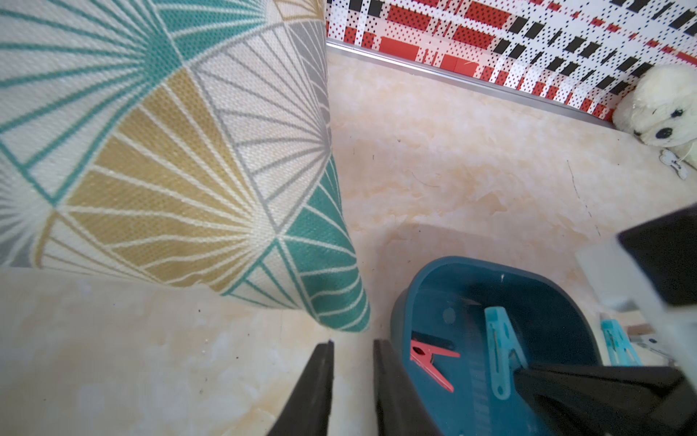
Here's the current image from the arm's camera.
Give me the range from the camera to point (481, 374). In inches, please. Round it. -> 9 in
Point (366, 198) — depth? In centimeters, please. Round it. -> 28 cm
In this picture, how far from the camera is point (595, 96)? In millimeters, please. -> 486 mm
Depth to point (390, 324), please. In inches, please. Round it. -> 9 in
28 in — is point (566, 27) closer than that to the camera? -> yes
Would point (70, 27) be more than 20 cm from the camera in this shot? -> no
